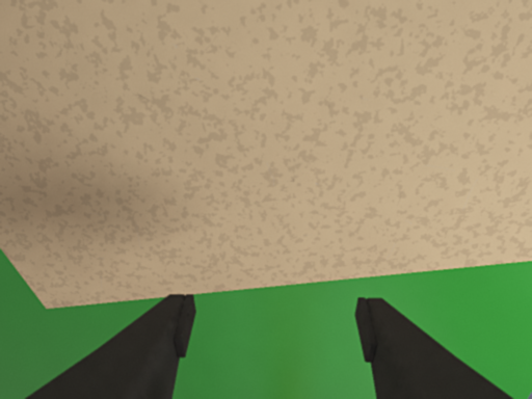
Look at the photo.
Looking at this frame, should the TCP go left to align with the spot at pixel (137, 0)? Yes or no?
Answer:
yes
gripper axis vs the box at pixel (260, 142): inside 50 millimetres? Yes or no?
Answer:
yes
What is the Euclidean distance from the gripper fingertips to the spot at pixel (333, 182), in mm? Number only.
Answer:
54
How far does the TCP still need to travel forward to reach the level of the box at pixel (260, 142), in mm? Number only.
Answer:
48
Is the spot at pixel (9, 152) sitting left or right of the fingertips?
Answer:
left
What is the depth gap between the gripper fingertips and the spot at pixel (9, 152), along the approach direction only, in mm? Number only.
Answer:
50
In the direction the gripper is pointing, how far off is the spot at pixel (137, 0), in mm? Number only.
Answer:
49
